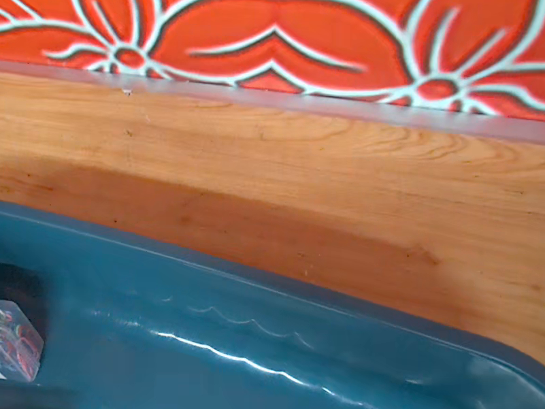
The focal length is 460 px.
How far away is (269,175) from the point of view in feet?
1.068

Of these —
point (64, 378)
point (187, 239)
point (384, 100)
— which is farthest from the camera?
point (384, 100)

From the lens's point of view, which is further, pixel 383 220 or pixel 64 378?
pixel 383 220

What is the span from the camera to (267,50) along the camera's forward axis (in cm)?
36.0

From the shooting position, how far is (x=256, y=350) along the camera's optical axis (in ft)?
0.817

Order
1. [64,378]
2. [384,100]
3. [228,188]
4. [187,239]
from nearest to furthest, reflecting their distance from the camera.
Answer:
[64,378], [187,239], [228,188], [384,100]

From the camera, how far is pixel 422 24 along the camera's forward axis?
33.4 cm

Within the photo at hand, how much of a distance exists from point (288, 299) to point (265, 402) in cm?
7.0

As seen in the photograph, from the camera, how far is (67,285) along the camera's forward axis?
254 mm

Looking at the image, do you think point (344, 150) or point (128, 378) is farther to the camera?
point (344, 150)

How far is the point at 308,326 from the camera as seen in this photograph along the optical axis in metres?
0.220

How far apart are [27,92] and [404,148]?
28.9 cm

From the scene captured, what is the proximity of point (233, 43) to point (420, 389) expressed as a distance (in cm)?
25.2

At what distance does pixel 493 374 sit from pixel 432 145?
0.174m

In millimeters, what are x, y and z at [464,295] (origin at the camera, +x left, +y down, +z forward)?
(-105, 50, 290)

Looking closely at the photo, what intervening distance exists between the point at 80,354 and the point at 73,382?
1.6cm

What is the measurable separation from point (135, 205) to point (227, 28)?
0.450 feet

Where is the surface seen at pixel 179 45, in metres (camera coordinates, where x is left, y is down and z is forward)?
(0.075, -0.114, 0.366)

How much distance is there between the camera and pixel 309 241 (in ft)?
0.990

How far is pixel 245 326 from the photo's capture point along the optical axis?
23.7 cm

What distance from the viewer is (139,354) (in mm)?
251

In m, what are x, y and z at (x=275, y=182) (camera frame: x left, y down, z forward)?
(0.001, -0.013, 0.323)
